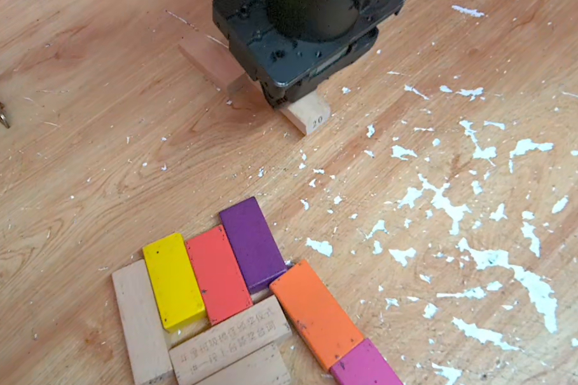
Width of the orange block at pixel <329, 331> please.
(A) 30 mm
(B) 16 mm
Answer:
(A) 30 mm
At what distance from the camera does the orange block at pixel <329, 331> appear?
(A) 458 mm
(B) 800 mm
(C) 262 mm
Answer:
(C) 262 mm
